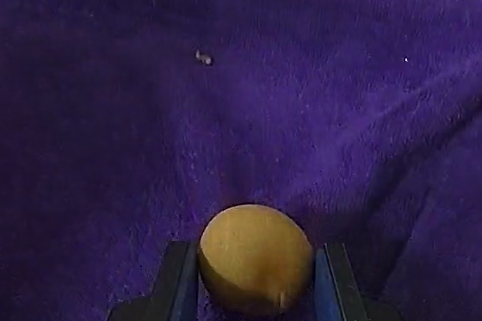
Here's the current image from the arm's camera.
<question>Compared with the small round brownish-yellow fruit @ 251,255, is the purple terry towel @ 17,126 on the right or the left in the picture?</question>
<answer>Left</answer>
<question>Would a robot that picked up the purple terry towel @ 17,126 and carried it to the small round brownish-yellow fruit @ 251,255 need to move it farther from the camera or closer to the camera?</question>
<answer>Closer</answer>
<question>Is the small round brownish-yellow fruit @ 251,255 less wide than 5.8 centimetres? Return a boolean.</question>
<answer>True</answer>
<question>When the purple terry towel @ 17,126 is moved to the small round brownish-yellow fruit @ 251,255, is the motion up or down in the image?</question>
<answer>Down</answer>
